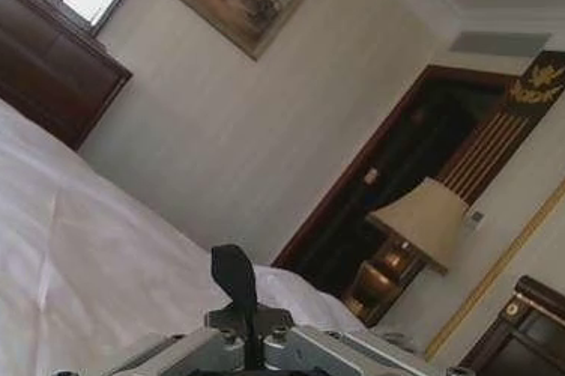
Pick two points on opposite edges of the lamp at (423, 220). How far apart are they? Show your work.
Actual size ≈ 30.2 cm
Endpoints: (408, 242), (447, 188)
Apparent size = √((447 - 408)² + (242 - 188)²) = 67 px
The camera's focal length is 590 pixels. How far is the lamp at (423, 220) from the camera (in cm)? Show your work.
Distance from the camera = focal length · actual size / apparent size = 590 · 30.2 / 67 = 265.9 cm
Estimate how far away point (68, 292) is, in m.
0.73
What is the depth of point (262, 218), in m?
3.86
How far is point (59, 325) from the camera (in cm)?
64.3
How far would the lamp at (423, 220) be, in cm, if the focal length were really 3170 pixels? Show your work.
Distance from the camera = focal length · actual size / apparent size = 3170 · 30.2 / 67 = 1428.9 cm
